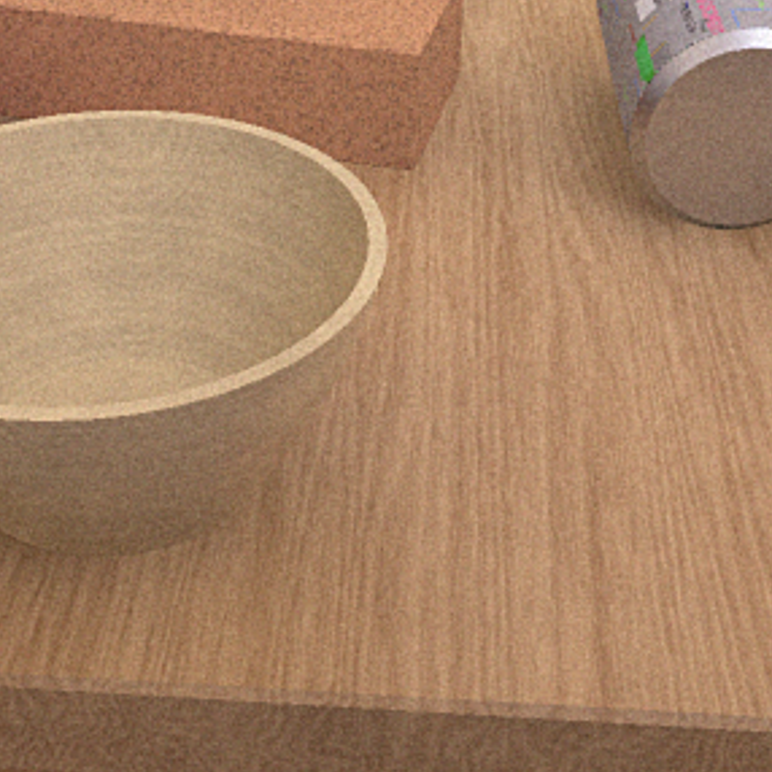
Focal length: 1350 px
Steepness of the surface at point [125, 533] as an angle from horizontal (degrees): 61
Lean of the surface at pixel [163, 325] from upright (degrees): 30
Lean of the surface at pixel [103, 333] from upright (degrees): 30
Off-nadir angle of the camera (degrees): 53
